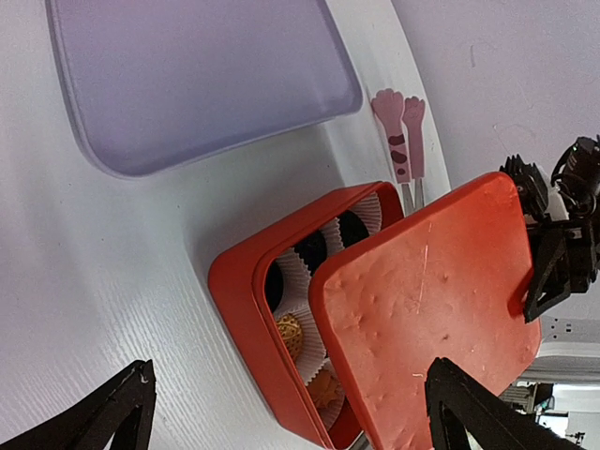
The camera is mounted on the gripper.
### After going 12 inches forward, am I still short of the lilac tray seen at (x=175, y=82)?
no

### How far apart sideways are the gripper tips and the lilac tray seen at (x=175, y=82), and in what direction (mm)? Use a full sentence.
Taken left-right from the claw, the lilac tray seen at (x=175, y=82) is located 83 millimetres left.

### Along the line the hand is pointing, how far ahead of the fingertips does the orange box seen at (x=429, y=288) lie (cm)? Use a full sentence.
Counting only the direction the gripper points, the orange box seen at (x=429, y=288) is ahead of the jaw tips by 8.6 centimetres.

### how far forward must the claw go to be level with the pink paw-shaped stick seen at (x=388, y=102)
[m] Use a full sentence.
The forward offset of the pink paw-shaped stick seen at (x=388, y=102) from the gripper's fingertips along the approach axis is 0.341 metres.

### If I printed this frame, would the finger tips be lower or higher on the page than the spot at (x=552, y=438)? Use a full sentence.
The finger tips are higher in the frame.

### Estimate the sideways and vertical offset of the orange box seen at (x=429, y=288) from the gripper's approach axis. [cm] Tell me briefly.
Shift 8.6 centimetres right and 2.9 centimetres down.

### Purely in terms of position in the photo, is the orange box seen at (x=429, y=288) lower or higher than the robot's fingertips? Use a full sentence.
The orange box seen at (x=429, y=288) is higher in the photo.

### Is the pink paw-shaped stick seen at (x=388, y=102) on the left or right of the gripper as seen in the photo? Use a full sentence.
Compared with the jaws, the pink paw-shaped stick seen at (x=388, y=102) is off to the right.

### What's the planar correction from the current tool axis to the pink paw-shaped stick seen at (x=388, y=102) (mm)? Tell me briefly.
Move 123 millimetres right and 62 millimetres up.

